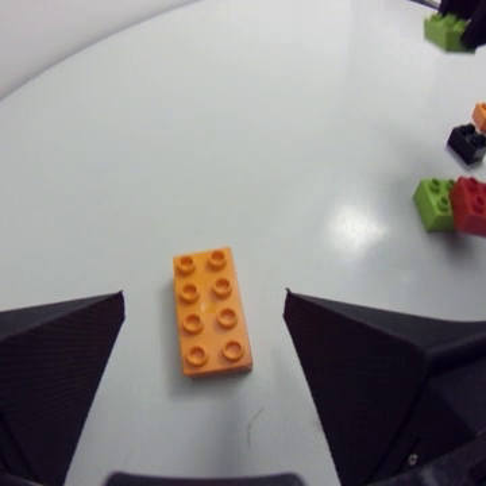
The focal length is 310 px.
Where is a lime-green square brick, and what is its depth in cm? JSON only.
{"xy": [434, 188], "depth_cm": 15.8}
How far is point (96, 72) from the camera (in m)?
0.381
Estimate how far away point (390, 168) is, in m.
0.202
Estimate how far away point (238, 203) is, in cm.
20.2
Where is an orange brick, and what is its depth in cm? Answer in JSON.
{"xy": [211, 321], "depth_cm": 13.6}
